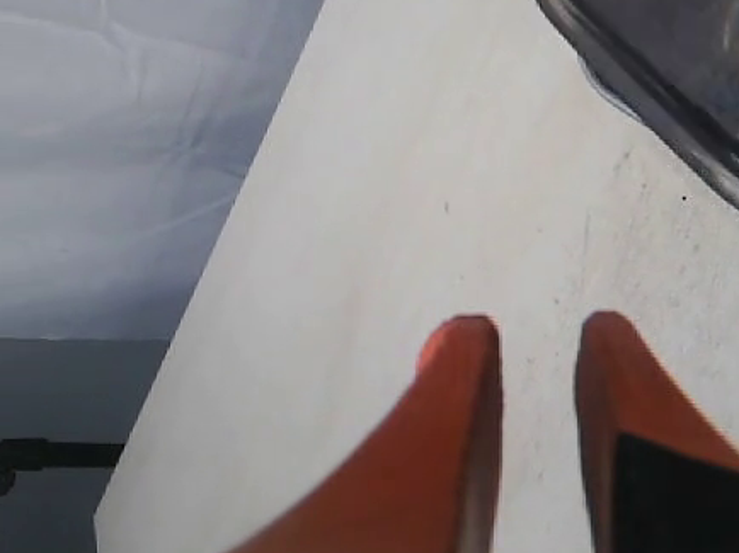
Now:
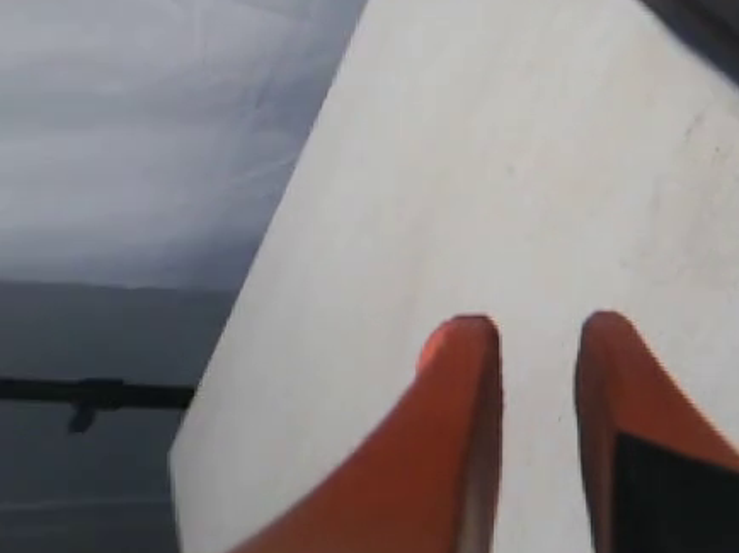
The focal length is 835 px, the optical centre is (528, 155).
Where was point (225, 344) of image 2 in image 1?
[156, 392]
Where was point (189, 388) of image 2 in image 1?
[118, 444]
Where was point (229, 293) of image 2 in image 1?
[160, 341]
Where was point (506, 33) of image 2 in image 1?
[443, 72]
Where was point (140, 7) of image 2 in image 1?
[73, 46]
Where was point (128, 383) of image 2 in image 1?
[54, 435]
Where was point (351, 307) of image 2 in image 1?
[286, 349]
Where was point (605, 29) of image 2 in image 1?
[537, 69]
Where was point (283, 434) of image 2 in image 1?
[214, 484]
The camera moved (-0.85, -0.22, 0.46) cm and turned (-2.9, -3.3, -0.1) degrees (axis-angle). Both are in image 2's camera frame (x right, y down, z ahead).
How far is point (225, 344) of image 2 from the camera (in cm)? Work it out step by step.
Same point in image 1: (156, 392)
Lens distortion: small
Corrected for the turn = (156, 392) rotated by (2.9, 3.3, 0.1) degrees = (216, 341)
Shift in x = 216 - 225 = -9 px, too small to triangulate
Depth ~ 68.2 cm
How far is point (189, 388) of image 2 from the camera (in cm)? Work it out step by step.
Same point in image 1: (118, 444)
Lens distortion: small
Corrected for the turn = (118, 444) rotated by (2.9, 3.3, 0.1) degrees = (182, 390)
Shift in x = 182 - 189 = -7 px, too small to triangulate
Depth ~ 79.5 cm
